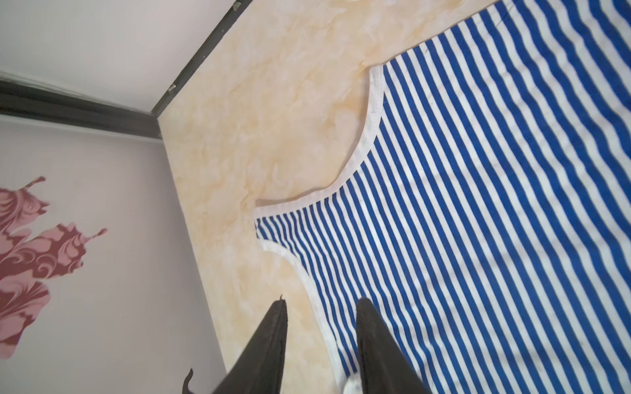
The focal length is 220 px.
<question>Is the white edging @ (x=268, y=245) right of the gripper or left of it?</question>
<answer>Left.</answer>
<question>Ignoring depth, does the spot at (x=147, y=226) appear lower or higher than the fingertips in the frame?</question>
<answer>Higher.</answer>
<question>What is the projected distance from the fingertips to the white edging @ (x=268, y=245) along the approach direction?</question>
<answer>15 cm.</answer>
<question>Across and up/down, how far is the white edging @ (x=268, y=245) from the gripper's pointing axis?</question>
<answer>Left: 6 cm and down: 9 cm.</answer>
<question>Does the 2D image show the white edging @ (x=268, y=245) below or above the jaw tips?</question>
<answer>Above.</answer>
